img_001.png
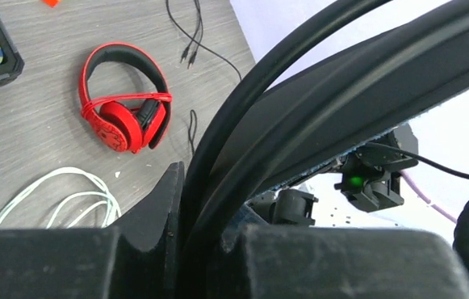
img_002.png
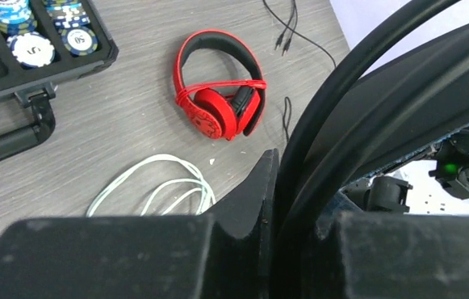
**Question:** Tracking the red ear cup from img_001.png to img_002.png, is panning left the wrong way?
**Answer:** yes

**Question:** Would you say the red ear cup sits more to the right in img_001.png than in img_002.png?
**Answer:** no

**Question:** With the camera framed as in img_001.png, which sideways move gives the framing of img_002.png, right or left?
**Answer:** left

